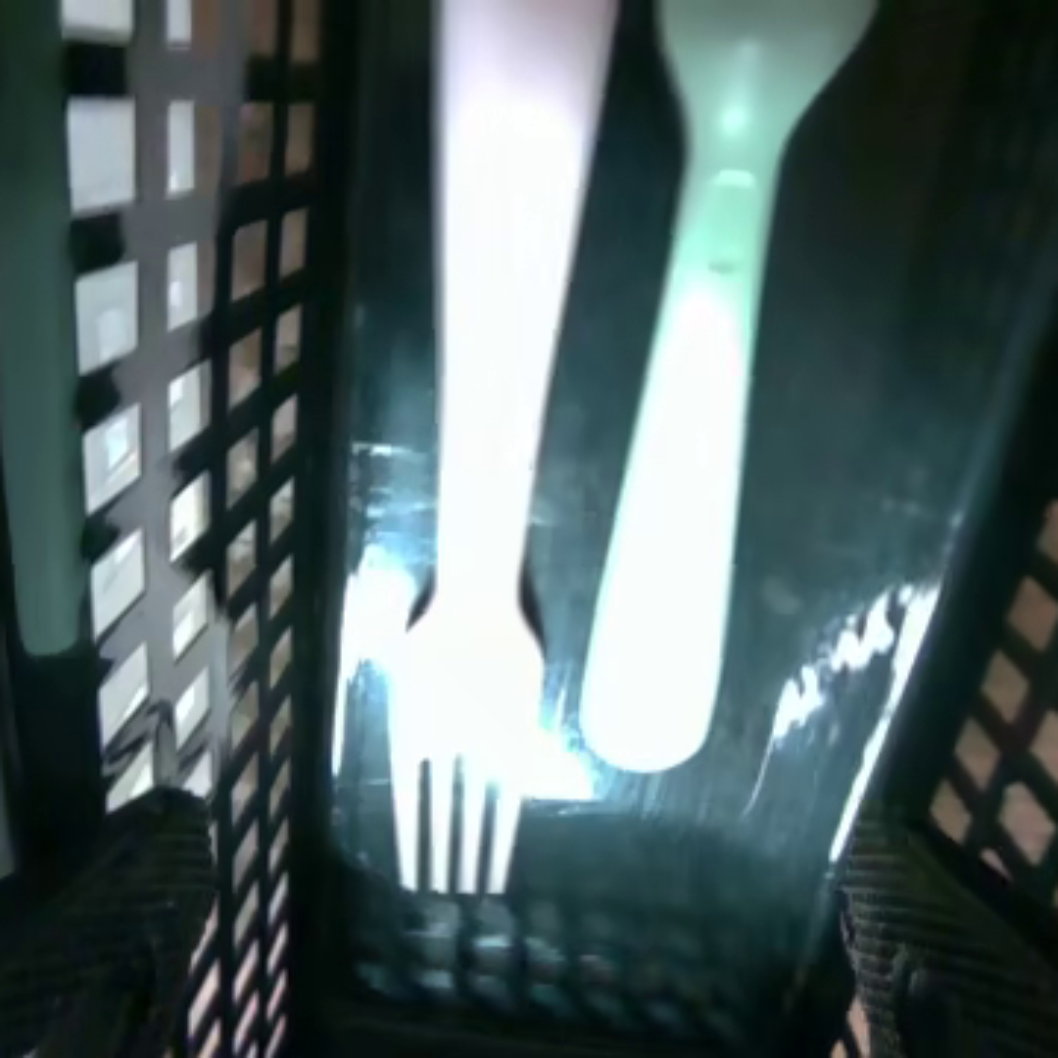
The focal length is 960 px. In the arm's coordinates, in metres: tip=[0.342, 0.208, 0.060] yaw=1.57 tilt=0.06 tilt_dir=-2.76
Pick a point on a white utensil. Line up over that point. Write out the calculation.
White utensil: at (495, 674)
Going straight down, the gripper lands at: (533, 589)
Offset right in the image ~ -0.007 m
Offset up in the image ~ -0.016 m
Image right, in the arm's axes = (cos(yaw), sin(yaw)) = (cos(1.57), sin(1.57)) = (0.001, 1.000)
Image up, in the arm's axes = (-sin(yaw), cos(yaw)) = (-1.000, 0.001)
Move = offset right * image right + offset up * image up = -0.007 * (0.001, 1.000) + (-0.016) * (-1.000, 0.001) = (0.016, -0.007) m
Goal = tip + move = (0.342, 0.208) + (0.016, -0.007) = (0.358, 0.201) m
Length of the move = sqrt(0.016**2 + (-0.007)**2) = 0.017 m
Lined up before the move (within 0.02 m)? 0.017 < 0.02, so yes
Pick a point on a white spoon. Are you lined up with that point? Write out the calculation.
White spoon: at (756, 54)
Going straight down, the gripper lands at: (533, 589)
Offset right in the image ~ 0.028 m
Offset up in the image ~ 0.079 m
Image right, in the arm's axes = (cos(yaw), sin(yaw)) = (cos(1.57), sin(1.57)) = (0.001, 1.000)
Image up, in the arm's axes = (-sin(yaw), cos(yaw)) = (-1.000, 0.001)
Move = offset right * image right + offset up * image up = 0.028 * (0.001, 1.000) + 0.079 * (-1.000, 0.001) = (-0.079, 0.028) m
Goal = tip + move = (0.342, 0.208) + (-0.079, 0.028) = (0.263, 0.236) m
Length of the move = sqrt((-0.079)**2 + 0.028**2) = 0.084 m
Lined up (within 0.02 m)? 0.084 >= 0.02, so no
